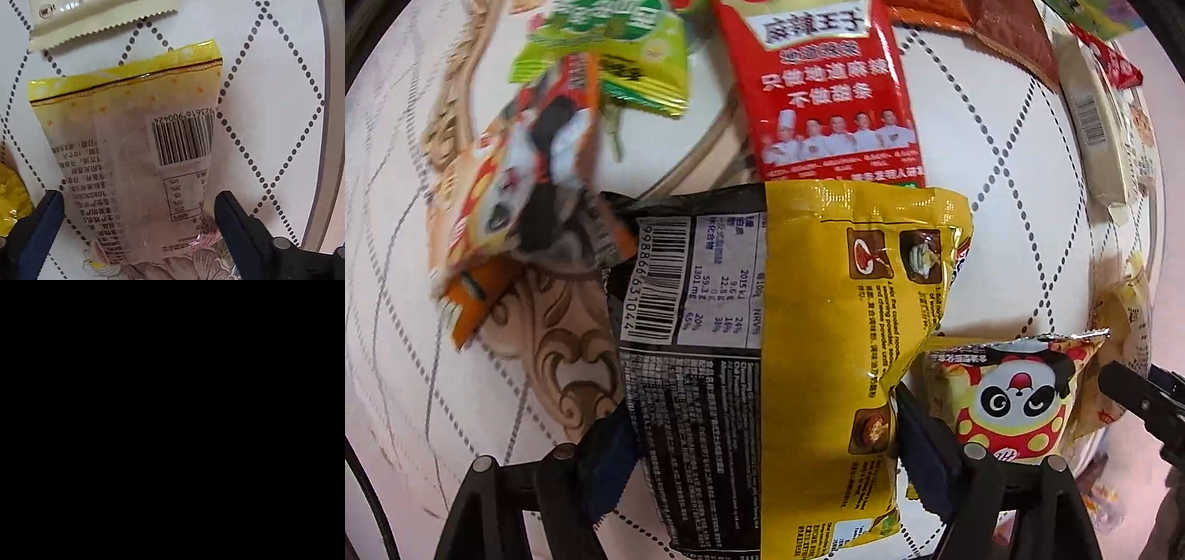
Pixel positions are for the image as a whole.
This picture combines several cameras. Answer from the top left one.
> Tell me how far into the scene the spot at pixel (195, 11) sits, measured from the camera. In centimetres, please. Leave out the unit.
8.9
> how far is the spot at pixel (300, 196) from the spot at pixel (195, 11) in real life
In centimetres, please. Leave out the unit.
10.0
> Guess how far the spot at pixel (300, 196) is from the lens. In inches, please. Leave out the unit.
4.3
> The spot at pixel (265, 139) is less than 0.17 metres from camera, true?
Yes
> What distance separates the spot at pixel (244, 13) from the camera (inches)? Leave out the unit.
3.4
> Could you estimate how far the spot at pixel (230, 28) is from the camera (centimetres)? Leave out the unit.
8.9
